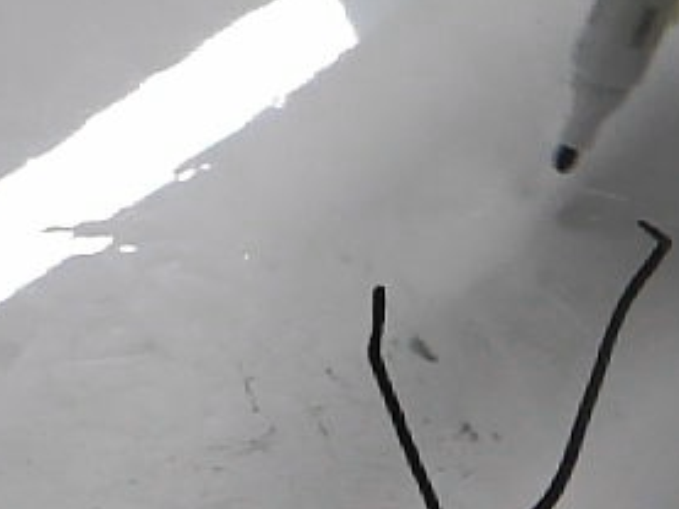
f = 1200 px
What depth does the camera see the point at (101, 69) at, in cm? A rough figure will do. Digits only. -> 27
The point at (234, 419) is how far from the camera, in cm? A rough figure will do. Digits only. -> 24
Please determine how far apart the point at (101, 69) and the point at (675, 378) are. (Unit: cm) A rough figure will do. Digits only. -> 14
